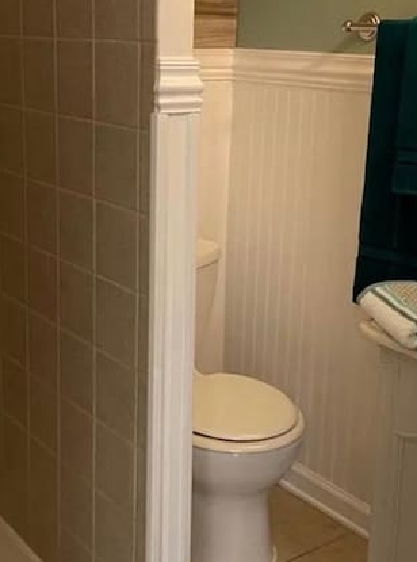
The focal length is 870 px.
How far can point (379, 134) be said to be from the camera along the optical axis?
1992 millimetres

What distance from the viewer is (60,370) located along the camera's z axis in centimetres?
189

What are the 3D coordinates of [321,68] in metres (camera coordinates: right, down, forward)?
(0.30, -0.56, 2.26)

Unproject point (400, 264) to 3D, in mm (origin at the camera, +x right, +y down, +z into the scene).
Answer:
(444, -40, 2042)

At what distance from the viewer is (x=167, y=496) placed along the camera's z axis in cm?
167

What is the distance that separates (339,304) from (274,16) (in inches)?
31.8

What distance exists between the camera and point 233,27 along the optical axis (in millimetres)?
2480

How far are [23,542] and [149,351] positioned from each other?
850mm

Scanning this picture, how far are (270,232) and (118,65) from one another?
1063 millimetres

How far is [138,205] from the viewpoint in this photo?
155 cm

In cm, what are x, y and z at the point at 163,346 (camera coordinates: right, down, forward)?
(-8, 12, 159)

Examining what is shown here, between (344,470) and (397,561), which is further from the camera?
(344,470)

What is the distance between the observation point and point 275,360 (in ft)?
8.51

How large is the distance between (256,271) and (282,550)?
2.52 feet

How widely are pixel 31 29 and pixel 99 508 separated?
1.01 m

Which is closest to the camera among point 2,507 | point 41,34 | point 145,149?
point 145,149

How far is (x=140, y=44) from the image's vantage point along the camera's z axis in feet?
4.85

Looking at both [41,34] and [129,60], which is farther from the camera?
[41,34]

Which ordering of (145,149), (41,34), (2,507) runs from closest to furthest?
(145,149) < (41,34) < (2,507)

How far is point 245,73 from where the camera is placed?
8.14 ft

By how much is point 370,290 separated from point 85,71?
67 cm

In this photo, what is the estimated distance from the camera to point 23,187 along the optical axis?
1.95 meters
